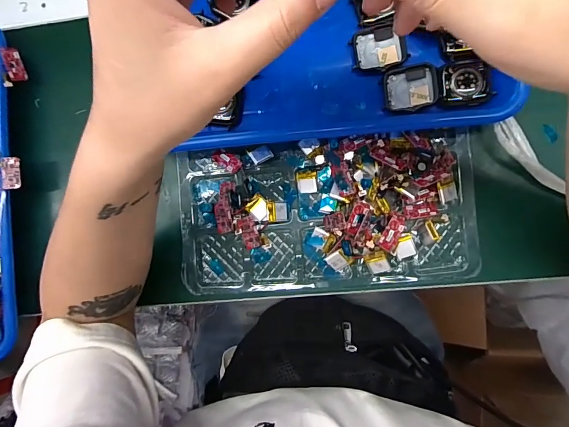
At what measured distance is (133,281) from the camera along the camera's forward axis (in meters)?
0.279

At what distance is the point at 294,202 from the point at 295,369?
0.179 meters

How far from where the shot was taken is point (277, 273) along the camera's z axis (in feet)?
1.124

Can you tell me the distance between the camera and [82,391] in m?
0.235

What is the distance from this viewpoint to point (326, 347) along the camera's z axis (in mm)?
399

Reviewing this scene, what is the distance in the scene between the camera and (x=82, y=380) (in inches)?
9.45

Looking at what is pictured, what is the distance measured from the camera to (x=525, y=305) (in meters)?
0.694

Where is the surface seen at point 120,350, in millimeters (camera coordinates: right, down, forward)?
(-118, 99, 264)

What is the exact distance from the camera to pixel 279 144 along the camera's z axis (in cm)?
33.5

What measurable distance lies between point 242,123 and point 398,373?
0.296m

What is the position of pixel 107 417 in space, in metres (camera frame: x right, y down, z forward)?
(-0.111, 0.127, 0.228)

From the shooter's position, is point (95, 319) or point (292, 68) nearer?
point (95, 319)

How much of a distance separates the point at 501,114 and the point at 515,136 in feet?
0.115

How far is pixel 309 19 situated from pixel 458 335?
75.8cm

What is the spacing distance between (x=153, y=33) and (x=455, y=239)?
29.3cm

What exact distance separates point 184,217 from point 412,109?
22.4 centimetres

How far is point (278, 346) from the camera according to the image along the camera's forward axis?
397mm

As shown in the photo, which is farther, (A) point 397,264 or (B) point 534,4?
(A) point 397,264

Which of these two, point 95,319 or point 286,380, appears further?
point 286,380

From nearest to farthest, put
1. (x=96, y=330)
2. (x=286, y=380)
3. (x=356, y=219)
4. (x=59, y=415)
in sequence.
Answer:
(x=59, y=415) → (x=96, y=330) → (x=356, y=219) → (x=286, y=380)

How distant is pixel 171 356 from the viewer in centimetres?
90.5

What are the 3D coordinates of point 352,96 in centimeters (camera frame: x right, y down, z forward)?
(6.0, -10.4, 32.4)

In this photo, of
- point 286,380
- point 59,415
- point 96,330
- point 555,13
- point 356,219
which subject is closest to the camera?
point 555,13
